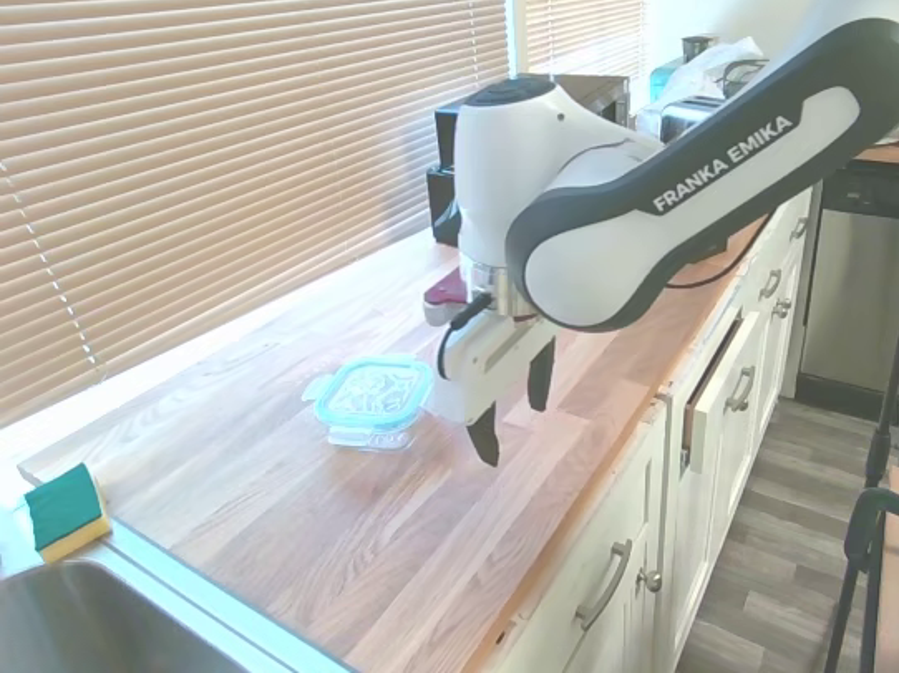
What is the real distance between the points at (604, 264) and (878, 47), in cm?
17.5
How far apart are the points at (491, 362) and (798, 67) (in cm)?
32.4
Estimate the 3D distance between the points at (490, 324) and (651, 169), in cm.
21.6
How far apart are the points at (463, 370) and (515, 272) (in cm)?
12.1
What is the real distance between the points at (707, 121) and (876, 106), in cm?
8.2
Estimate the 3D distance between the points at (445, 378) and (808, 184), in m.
0.305
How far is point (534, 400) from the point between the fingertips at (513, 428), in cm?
4.1
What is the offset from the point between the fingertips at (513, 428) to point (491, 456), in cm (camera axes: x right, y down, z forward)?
-1.9, 1.7, -4.3
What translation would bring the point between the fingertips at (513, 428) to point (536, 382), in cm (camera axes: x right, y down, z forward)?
2.4, -4.6, 1.0
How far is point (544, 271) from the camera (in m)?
0.396
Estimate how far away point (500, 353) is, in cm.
55.2
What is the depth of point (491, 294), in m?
0.529
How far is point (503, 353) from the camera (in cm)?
55.7
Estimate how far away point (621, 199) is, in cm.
37.3
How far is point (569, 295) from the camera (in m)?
0.397
